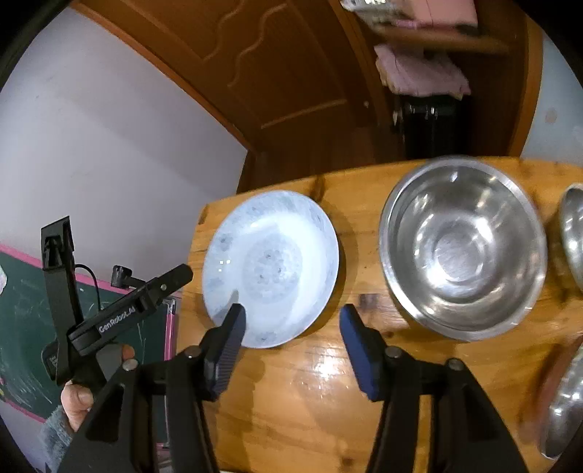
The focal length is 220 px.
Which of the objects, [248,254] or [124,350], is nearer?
[124,350]

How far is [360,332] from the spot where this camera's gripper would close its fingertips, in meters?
0.047

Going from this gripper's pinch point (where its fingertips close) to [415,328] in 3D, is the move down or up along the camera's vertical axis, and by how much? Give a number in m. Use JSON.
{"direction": "down", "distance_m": 0.034}

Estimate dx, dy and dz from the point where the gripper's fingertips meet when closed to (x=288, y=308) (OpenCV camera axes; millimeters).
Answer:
(-5, 25, 101)

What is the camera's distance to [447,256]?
0.564 feet

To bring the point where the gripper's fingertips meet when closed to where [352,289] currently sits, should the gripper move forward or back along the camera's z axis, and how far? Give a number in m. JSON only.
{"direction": "forward", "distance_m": 0.083}

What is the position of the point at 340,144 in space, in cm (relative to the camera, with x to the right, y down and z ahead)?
(27.0, -59.3, 112.5)

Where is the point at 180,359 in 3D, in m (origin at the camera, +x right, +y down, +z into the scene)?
(-0.043, 0.042, 0.071)

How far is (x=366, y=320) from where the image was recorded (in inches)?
7.72

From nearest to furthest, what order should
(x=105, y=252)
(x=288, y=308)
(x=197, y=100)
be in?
(x=288, y=308) → (x=105, y=252) → (x=197, y=100)

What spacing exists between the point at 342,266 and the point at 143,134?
1.009 meters

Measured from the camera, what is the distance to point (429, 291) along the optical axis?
6.68 inches

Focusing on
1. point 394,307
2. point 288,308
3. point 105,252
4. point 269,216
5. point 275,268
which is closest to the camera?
point 394,307

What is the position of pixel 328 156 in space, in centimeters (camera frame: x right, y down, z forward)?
(20.0, -52.0, 113.9)

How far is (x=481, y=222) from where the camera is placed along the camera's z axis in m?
0.148

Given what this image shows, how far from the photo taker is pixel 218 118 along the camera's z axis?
3.629 feet

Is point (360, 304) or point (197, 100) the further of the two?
point (197, 100)

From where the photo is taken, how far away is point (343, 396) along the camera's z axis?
0.587 feet

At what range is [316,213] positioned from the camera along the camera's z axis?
0.228 m

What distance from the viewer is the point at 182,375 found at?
6.2cm

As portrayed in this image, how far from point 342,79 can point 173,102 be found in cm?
85.2

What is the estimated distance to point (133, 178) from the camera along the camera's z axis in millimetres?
702

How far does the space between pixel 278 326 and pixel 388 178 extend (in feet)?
0.674

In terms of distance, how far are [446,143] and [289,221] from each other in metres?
0.763

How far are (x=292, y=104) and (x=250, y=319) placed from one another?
117.4cm

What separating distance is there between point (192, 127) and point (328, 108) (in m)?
0.732

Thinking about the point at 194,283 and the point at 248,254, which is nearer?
the point at 248,254
